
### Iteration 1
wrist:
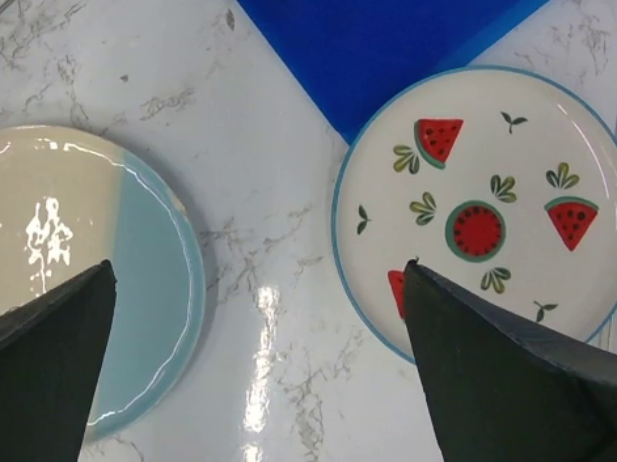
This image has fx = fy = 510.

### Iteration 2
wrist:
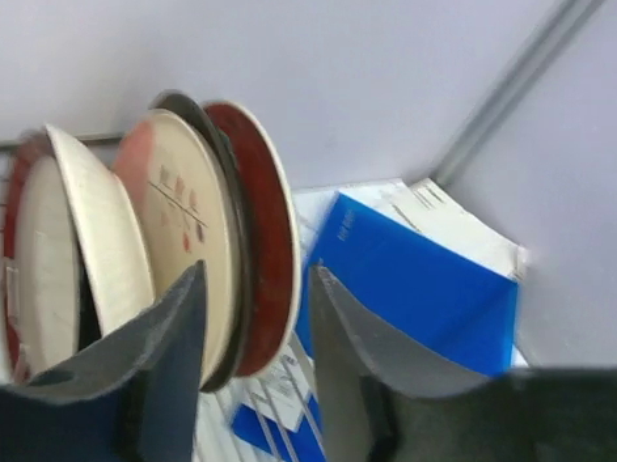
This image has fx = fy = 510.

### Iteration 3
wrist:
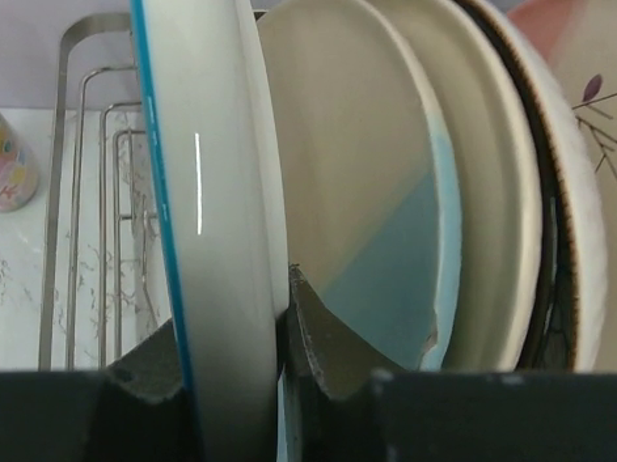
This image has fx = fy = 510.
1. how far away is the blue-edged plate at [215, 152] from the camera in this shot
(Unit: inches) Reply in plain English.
The depth is 2.8 inches.
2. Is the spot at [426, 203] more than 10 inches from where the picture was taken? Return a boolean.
false
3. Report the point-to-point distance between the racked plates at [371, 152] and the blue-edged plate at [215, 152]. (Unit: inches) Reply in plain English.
Looks like 4.3 inches.
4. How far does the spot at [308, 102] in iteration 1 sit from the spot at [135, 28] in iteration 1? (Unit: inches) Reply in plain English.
Somewhere around 4.9 inches.
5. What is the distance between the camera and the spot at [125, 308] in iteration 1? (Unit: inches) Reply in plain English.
I'd estimate 13.1 inches.
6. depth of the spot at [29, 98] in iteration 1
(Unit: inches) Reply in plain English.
It's roughly 12.5 inches from the lens.
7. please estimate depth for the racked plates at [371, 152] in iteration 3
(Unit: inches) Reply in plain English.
Around 6.8 inches.
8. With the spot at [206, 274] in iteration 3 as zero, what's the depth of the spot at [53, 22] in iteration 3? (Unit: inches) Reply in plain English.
8.3 inches.
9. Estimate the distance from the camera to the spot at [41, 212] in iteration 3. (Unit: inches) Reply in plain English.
Estimated at 12.7 inches.
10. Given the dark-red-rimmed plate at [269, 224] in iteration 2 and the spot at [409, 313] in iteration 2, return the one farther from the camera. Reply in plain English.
I'd go with the spot at [409, 313] in iteration 2.
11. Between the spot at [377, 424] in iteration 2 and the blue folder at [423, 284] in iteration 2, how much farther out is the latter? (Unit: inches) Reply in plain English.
The blue folder at [423, 284] in iteration 2 sits 21.1 inches further back.
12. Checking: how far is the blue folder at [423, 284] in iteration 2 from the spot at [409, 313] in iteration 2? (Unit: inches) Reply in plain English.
1.7 inches
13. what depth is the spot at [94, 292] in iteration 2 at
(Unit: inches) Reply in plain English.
I'd say 10.0 inches.
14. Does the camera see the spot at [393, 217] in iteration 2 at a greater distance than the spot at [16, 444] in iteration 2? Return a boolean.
true
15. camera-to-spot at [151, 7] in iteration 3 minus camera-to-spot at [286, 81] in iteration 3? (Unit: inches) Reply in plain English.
Close to -6.0 inches.
